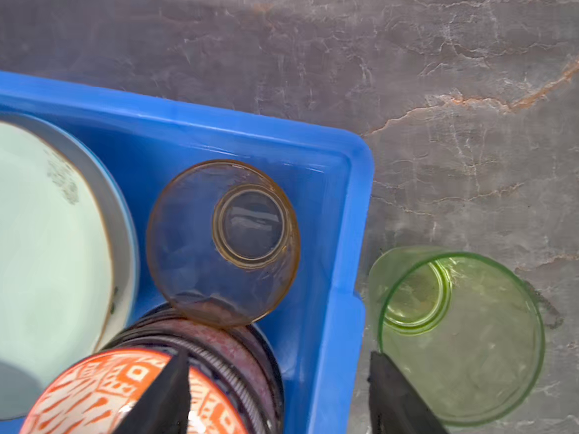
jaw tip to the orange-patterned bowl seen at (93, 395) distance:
10.8 centimeters
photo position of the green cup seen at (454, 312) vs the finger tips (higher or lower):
higher
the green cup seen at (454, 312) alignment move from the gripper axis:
right: 13.8 centimeters, down: 11.4 centimeters
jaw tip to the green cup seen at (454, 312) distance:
21.9 centimeters
